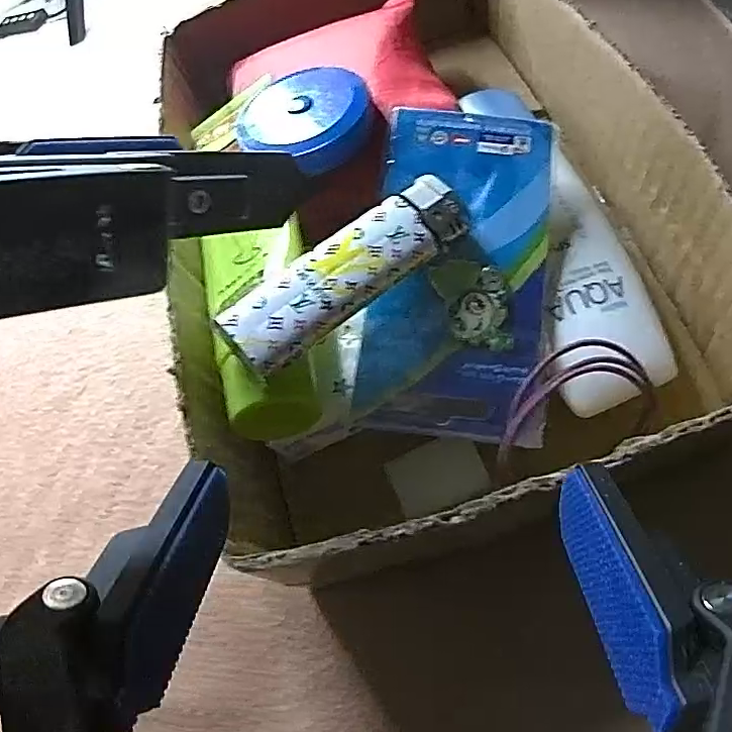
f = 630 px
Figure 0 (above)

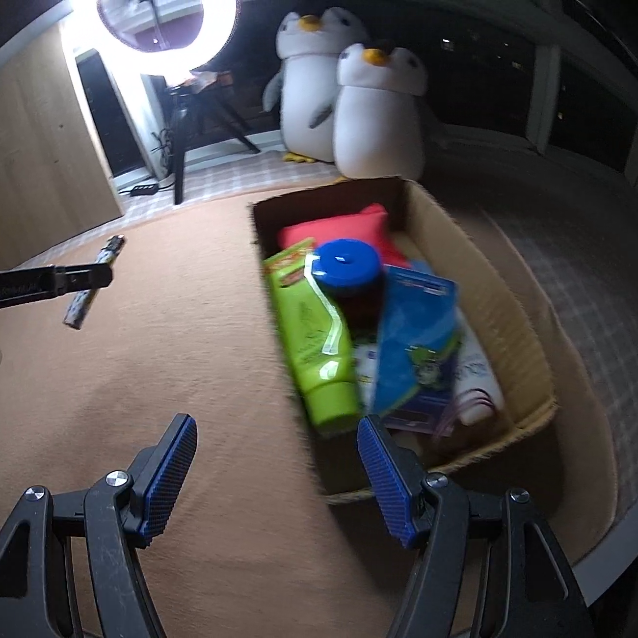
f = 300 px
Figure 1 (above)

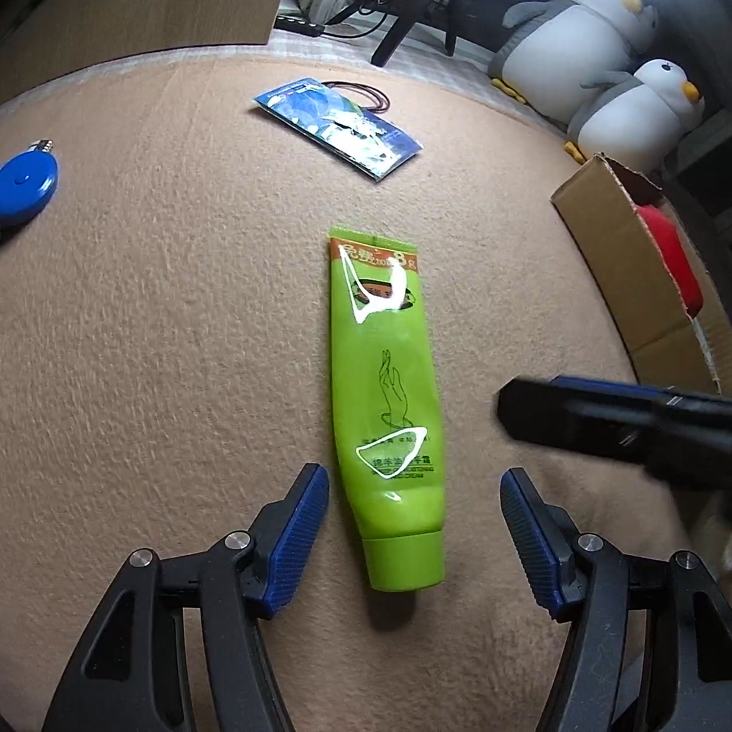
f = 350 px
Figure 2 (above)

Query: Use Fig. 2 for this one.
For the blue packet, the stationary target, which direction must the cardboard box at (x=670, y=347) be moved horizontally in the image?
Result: left
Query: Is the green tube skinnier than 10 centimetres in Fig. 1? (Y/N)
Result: Y
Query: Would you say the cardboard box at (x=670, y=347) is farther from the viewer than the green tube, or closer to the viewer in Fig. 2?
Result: farther
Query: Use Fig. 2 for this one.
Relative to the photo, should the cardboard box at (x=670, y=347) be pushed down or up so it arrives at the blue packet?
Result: up
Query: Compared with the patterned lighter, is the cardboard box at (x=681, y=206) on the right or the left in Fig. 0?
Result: right
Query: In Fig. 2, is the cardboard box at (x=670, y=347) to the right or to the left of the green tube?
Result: right
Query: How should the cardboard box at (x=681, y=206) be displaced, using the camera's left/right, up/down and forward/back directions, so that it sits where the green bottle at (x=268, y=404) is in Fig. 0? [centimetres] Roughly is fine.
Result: 13 left / 6 down / 3 back
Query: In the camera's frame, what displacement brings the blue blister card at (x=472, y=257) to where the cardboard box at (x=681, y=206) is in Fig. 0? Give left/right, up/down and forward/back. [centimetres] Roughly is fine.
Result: 7 right / 2 up / 0 forward
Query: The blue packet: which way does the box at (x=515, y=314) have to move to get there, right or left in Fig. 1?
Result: left
